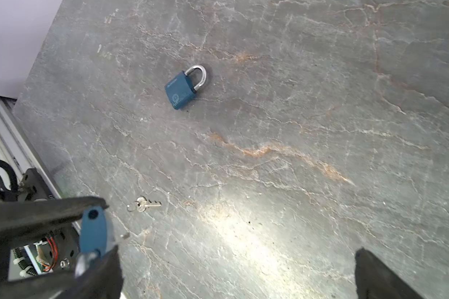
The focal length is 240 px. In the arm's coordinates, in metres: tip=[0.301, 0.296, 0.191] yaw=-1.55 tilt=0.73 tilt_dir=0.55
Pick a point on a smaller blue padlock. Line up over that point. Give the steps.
Smaller blue padlock: pixel (181, 92)
Going straight down, the gripper lands at: (304, 200)
Error right in the image: about -0.151 m
Error up in the image: about 0.124 m
Image right, in the arm's axes = (cos(yaw), sin(yaw)) = (cos(-1.55), sin(-1.55)) = (0.021, -1.000)
Image up, in the arm's axes = (-sin(yaw), cos(yaw)) = (1.000, 0.021)
Move = error right * image right + error up * image up = -0.151 * (0.021, -1.000) + 0.124 * (1.000, 0.021) = (0.121, 0.154) m
Goal = tip + move = (0.301, 0.296) + (0.121, 0.154) = (0.422, 0.450) m
Length of the move = sqrt(0.121^2 + 0.154^2) = 0.196 m
Lined up to begin with (within 0.02 m)? 0.196 >= 0.02, so no
